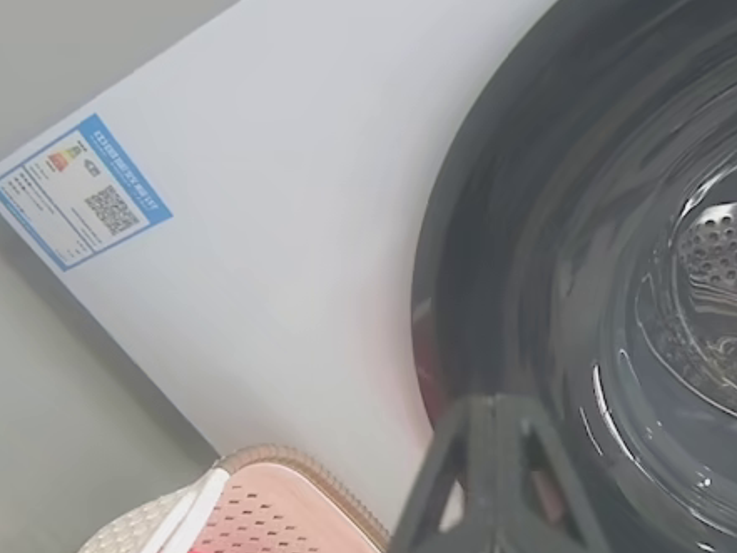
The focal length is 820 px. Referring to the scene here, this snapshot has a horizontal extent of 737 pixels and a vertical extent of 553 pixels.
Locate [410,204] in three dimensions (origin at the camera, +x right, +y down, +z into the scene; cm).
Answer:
(2.4, -3.7, 43.6)

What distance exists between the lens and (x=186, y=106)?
459 mm

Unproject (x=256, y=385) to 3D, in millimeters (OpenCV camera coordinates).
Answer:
(-70, 71, 549)

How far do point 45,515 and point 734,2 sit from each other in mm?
487

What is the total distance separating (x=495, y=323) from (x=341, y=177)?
0.111 m

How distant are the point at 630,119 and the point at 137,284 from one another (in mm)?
323

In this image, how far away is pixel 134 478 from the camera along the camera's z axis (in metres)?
0.604

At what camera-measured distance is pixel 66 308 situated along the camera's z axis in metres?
0.618

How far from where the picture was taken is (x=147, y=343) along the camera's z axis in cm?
56.5

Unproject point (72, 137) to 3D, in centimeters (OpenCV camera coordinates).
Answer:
(-16.0, -7.6, 49.7)

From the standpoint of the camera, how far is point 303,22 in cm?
41.3

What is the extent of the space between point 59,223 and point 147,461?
18.7 cm

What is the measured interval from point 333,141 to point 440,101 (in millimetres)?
64

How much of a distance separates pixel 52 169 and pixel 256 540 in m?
0.255

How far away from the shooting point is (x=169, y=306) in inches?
21.24

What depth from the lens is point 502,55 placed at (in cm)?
37.8

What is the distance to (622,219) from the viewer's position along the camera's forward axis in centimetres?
39.3

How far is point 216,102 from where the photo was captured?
0.452 metres
